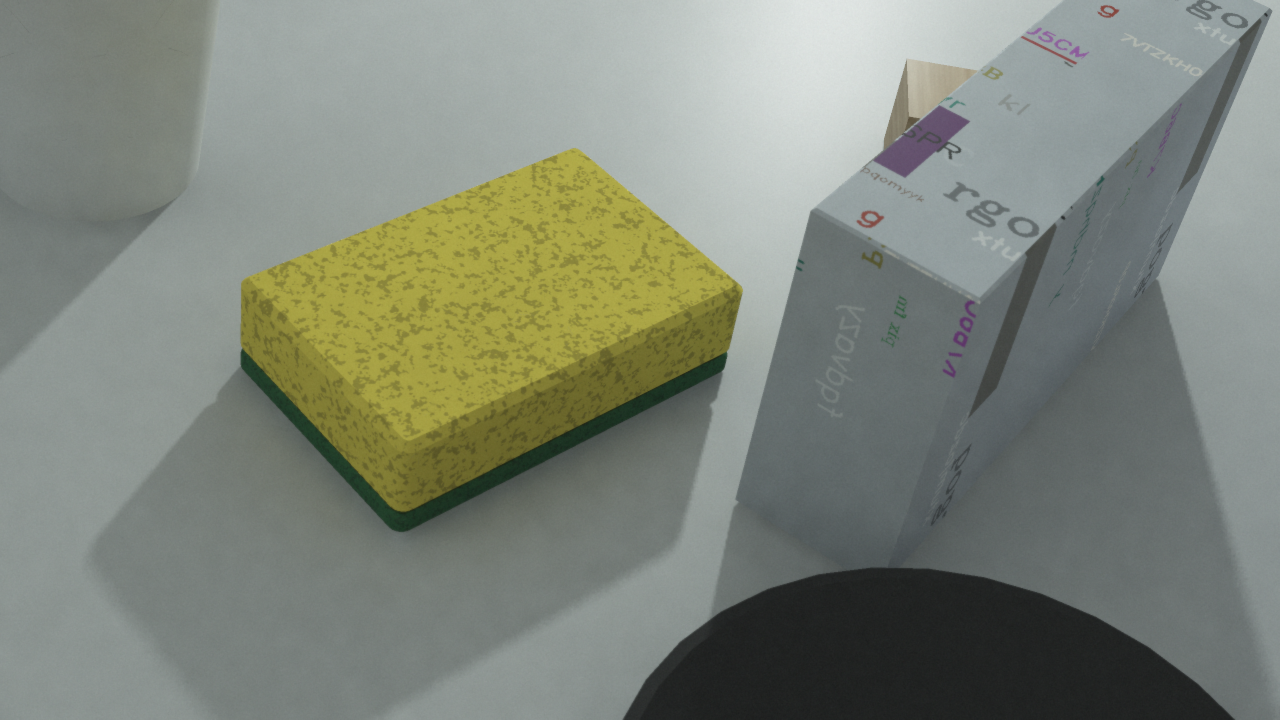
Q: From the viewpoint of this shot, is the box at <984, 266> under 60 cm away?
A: Yes
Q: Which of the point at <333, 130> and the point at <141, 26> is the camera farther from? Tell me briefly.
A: The point at <333, 130>, by depth.
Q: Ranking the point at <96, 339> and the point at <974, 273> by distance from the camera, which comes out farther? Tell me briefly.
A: The point at <96, 339> is farther.
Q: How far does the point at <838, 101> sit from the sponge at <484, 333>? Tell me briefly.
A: It comes to 18.8 cm.
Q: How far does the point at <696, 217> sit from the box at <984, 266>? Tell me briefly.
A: It's about 15.8 cm.
